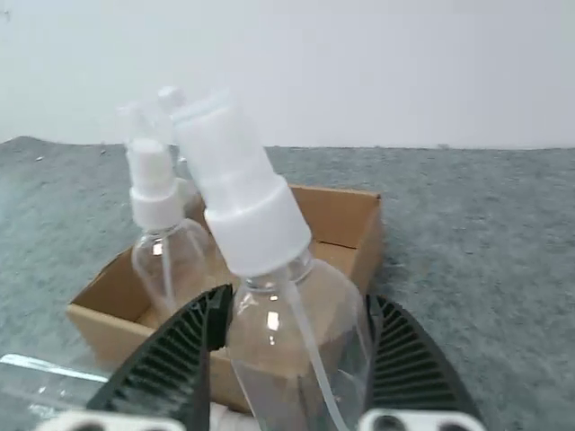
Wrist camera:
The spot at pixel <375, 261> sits 11.3 in from the camera.
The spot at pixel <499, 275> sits 10.9 in from the camera.
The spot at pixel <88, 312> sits 9.4 in from the camera.
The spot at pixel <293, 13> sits 16.2 in from the camera.
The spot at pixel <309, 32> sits 16.4 in from the camera.
